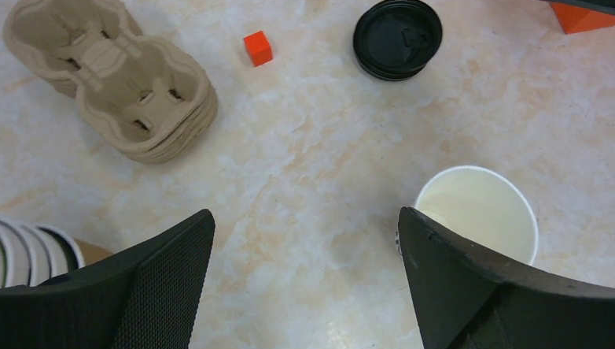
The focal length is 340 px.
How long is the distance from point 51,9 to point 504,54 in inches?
19.73

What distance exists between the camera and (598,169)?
366 millimetres

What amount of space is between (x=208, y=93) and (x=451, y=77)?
278 mm

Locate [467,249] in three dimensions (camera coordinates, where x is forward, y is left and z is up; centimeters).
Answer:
(9.7, -4.6, -2.1)

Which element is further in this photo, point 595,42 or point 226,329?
point 595,42

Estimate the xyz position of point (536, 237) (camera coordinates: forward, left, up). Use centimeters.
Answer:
(23.2, -15.7, -4.3)

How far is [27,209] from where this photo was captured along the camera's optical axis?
35.3cm

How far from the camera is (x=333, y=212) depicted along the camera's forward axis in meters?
0.353

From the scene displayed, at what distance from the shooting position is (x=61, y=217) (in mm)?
351

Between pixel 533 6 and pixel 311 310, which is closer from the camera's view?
pixel 311 310

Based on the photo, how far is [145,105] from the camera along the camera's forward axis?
34.5 cm

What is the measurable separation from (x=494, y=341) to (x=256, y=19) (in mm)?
430

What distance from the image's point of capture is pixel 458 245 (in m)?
0.100

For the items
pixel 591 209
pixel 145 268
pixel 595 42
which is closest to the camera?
pixel 145 268

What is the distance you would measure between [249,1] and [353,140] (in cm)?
22.8

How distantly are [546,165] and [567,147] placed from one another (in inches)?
1.35

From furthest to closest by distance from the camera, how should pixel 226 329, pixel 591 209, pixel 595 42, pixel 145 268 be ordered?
pixel 595 42, pixel 591 209, pixel 226 329, pixel 145 268

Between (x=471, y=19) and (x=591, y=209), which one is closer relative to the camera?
(x=591, y=209)

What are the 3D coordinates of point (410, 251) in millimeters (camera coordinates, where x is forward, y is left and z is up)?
(132, -40, -30)

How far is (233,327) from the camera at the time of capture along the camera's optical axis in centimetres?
32.2

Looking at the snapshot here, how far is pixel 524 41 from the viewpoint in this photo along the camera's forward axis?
41.2 cm

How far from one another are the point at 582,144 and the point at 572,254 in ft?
0.409

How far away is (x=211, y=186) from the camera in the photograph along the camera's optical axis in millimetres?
361
